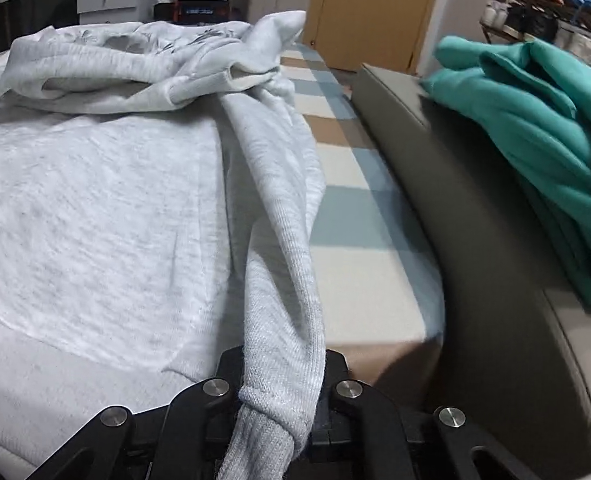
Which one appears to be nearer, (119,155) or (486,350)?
(486,350)

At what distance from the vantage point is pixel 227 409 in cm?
7.8

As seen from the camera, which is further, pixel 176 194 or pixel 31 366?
pixel 176 194

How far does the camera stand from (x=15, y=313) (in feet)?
0.346

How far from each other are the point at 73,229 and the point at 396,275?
0.530 feet

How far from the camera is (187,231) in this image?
0.502ft

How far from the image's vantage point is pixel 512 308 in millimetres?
124

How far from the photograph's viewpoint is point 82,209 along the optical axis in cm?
14.4

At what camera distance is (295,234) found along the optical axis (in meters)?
0.118

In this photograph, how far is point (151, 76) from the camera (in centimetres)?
21.4

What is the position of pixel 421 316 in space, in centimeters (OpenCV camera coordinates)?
(5.9, 3.6, 14.8)

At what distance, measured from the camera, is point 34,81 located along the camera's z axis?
178mm

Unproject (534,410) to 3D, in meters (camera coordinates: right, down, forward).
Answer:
(0.099, 0.070, 0.099)

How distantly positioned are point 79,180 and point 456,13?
2.220m

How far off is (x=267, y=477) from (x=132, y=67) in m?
0.257

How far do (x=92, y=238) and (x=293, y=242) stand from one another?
0.097 meters

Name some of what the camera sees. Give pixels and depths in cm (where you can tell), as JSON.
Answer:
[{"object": "folded teal garment", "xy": [588, 162]}, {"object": "striped bed", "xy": [360, 206], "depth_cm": 20.1}, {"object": "grey hoodie", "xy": [46, 206], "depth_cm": 13.7}]

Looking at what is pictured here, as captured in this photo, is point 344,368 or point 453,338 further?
point 453,338
